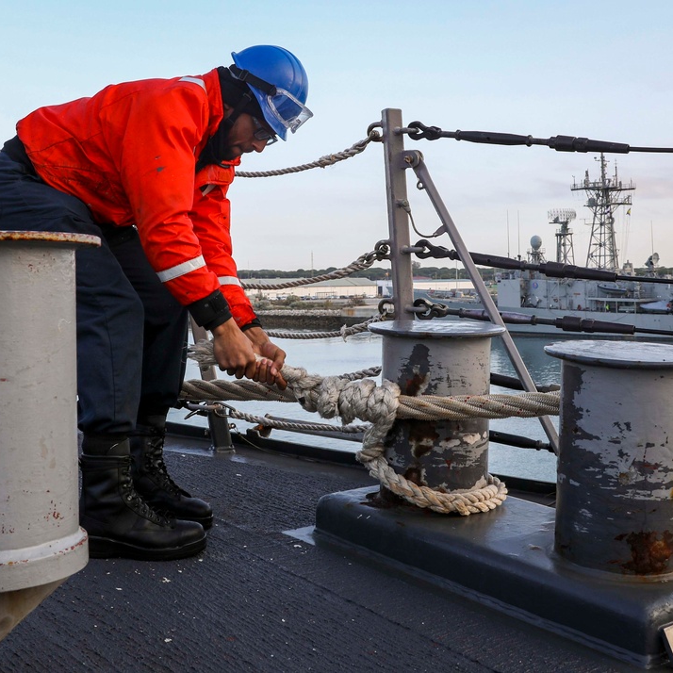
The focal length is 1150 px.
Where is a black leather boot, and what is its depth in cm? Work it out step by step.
Location: (127, 512)
Endpoints: (80, 458), (172, 558)
Size in the image = √((172 − 80)² + (558 − 458)²) = 136 px
Actual size ≈ 34.2 cm
Depth = focal length × actual size ÷ size in the image = 1150 × 34.2 ÷ 136 = 289.2 cm
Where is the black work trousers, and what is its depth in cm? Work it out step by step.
Location: (105, 300)
Endpoints: (8, 144), (164, 410)
Size in the image = √((164 − 8)² + (410 − 144)²) = 308 px
Actual size ≈ 78.8 cm
Depth = focal length × actual size ÷ size in the image = 1150 × 78.8 ÷ 308 = 294.2 cm
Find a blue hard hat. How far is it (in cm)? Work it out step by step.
Location: (275, 85)
Endpoints: (252, 47), (300, 125)
Size in the image = √((300 − 252)² + (125 − 47)²) = 92 px
Actual size ≈ 24.7 cm
Depth = focal length × actual size ÷ size in the image = 1150 × 24.7 ÷ 92 = 308.8 cm
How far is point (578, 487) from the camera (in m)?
2.522
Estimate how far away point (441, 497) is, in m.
2.809
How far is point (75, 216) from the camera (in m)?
2.942
